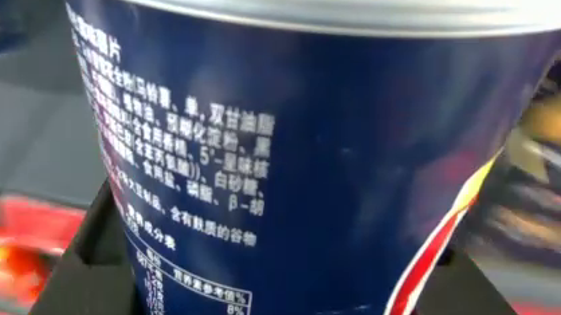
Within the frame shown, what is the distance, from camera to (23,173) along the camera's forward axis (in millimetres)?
337

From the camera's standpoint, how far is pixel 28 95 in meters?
0.392

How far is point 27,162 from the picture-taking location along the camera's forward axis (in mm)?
344

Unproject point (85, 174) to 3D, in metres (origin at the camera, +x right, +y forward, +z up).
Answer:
(-0.164, 0.347, -0.015)

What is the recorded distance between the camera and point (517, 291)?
34.5 centimetres

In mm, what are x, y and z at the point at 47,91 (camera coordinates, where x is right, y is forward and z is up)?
(-227, 396, 64)

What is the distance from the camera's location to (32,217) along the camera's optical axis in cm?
31.9

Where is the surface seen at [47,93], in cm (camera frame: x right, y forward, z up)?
(-22.6, 39.5, 6.3)

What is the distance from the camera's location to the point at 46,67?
0.413 metres

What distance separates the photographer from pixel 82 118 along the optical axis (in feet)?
1.247

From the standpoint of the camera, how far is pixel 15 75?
0.407 m

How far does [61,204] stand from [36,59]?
18.3cm

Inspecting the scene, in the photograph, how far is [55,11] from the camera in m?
0.461
